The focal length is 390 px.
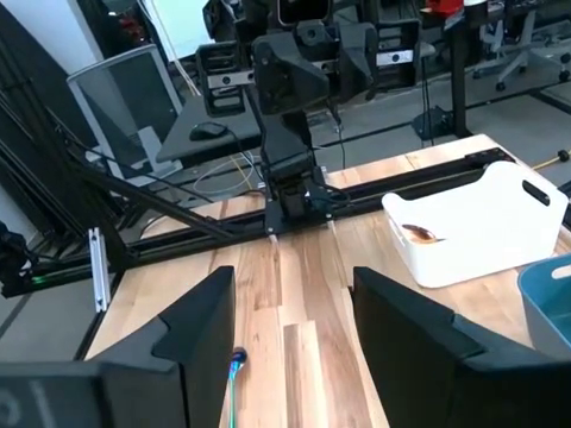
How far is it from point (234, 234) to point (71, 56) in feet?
10.19

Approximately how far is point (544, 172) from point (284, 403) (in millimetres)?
2108

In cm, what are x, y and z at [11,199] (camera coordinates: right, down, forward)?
(-201.1, -10.8, 268.9)

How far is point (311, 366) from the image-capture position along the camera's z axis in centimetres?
46.7

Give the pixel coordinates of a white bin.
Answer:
(475, 226)

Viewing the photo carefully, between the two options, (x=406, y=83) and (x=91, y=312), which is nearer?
(x=406, y=83)

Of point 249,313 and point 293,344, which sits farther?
point 249,313

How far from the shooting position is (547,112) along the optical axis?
254.3 centimetres

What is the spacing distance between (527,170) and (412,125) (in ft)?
8.21

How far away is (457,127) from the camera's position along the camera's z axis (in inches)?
100.76

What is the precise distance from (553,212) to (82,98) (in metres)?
1.91

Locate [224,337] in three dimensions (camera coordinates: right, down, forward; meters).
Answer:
(-0.014, 0.028, 0.086)

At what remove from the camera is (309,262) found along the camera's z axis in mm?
631

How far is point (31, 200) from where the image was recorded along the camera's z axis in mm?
2687

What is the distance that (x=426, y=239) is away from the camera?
594 millimetres

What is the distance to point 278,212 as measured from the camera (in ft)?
2.39

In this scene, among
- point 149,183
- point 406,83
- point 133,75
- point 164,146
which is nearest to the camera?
point 406,83

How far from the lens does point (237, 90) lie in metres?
0.32
